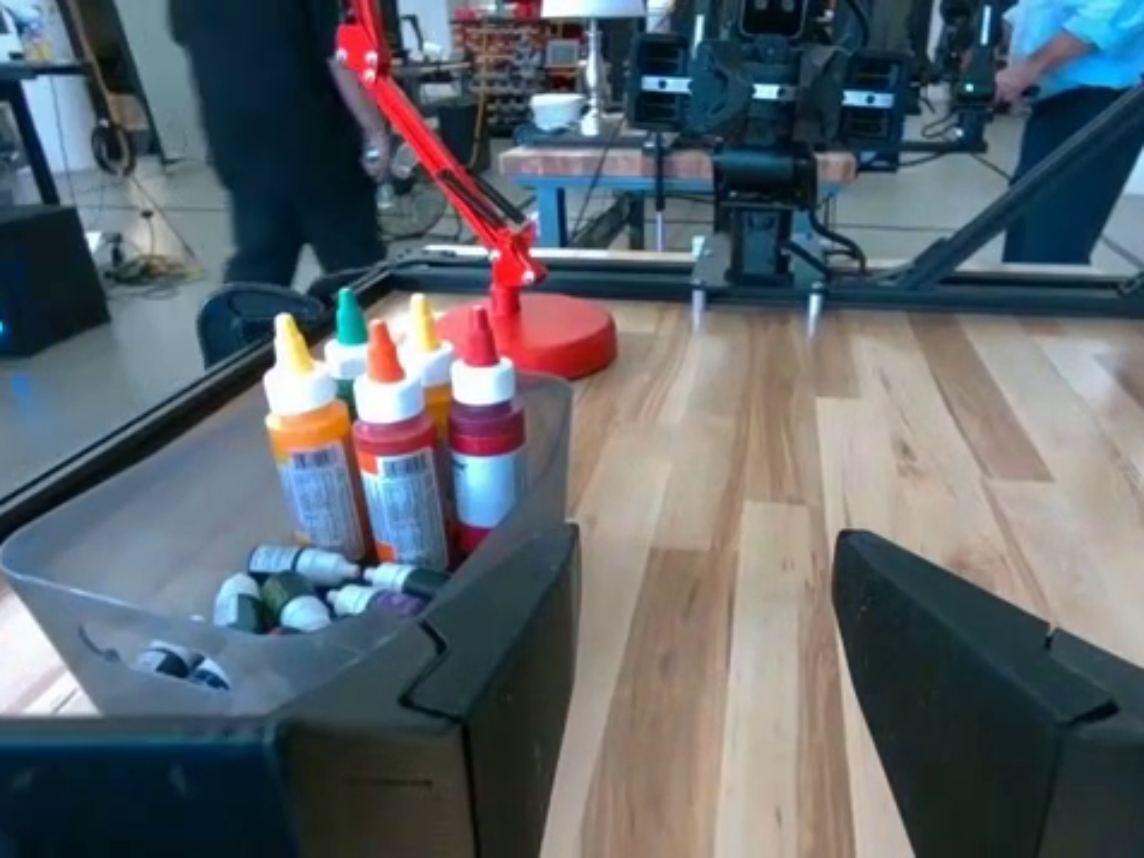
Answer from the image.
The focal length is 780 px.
Prompt: Any idea how wide the red-capped bottle at (x=392, y=433) is? Roughly is fine.
Response: 0.03 m.

Prompt: How far does the small bottle at (x=306, y=412) extend at its longest? Roughly is fine.
Response: 0.11 m.

Prompt: Set the gripper width for the small bottle at (x=306, y=412): how wide is it? Roughly is fine.
Response: 0.03 m.

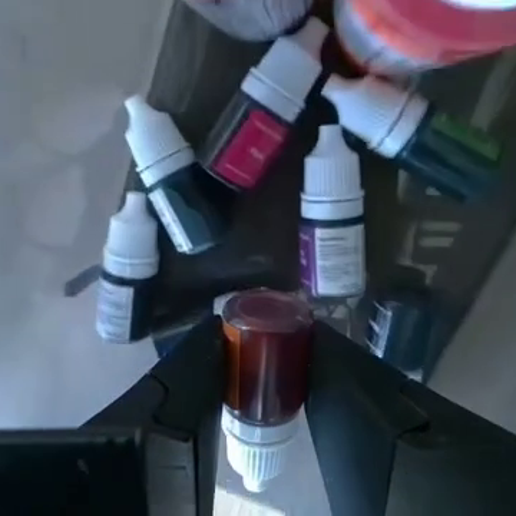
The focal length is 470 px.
Prompt: How far does the white cap at (x=129, y=252) extend at its longest? Roughly is fine.
Response: 0.03 m.

